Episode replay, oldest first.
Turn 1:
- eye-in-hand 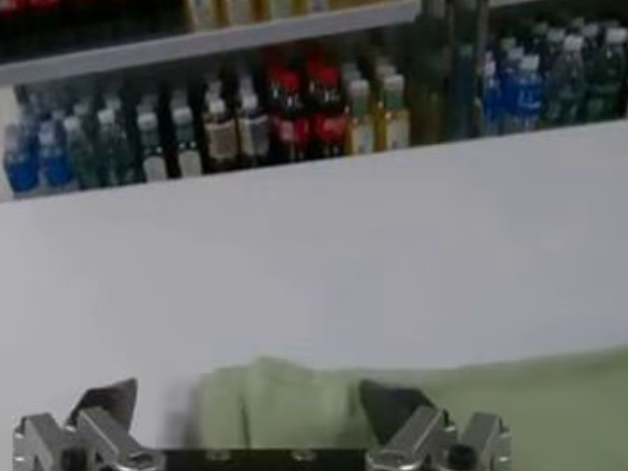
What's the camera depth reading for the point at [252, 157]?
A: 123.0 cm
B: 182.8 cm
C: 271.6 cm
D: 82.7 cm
A
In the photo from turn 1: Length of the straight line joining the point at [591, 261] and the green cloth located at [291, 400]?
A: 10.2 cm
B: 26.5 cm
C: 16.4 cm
C
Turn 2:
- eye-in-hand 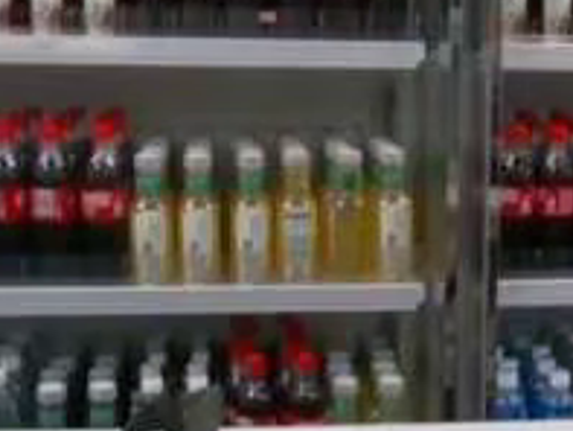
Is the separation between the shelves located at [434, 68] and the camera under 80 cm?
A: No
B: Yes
A
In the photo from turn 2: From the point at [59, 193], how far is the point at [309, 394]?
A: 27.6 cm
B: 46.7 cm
B
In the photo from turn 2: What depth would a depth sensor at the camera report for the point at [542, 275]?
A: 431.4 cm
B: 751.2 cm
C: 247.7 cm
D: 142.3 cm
D
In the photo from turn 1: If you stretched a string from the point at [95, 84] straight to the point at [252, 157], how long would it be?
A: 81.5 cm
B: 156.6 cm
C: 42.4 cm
C
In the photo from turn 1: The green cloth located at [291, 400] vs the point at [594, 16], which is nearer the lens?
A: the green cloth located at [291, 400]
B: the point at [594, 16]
A
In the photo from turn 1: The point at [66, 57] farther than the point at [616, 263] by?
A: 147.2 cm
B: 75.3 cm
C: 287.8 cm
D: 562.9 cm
B
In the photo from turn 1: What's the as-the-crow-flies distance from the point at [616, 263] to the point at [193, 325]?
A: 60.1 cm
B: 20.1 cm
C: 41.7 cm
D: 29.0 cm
B
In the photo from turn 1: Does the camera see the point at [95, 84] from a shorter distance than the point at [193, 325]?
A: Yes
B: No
B
